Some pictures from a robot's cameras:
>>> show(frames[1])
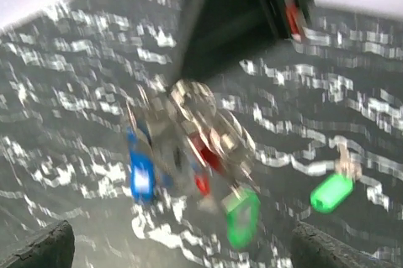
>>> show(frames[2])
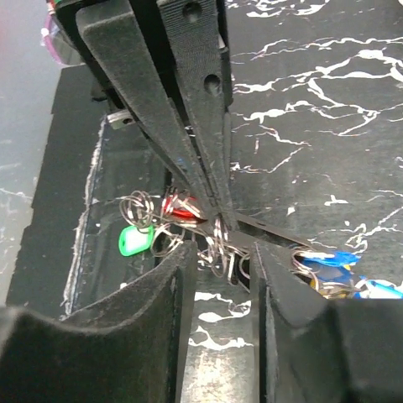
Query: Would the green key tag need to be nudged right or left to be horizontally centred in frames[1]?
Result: left
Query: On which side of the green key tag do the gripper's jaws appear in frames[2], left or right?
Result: right
